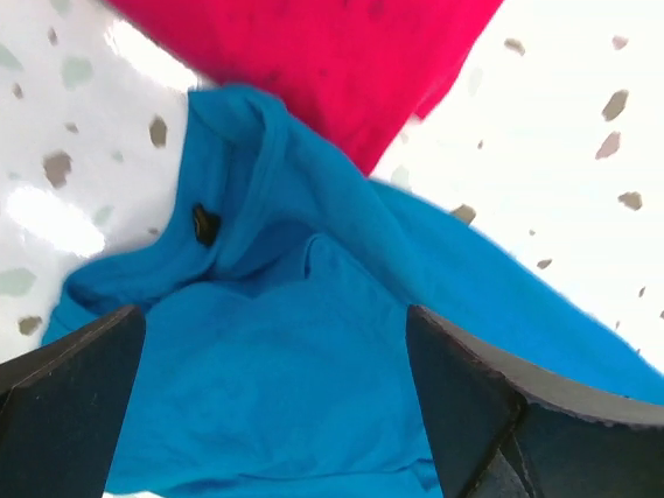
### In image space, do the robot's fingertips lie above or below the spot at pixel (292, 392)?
above

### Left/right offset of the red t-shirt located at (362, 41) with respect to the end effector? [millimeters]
right: 36 millimeters

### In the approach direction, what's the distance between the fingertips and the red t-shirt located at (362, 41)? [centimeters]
11.1 centimeters

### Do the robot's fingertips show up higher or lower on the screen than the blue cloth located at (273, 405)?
higher

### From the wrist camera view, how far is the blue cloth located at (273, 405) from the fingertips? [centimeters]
11.6 centimeters

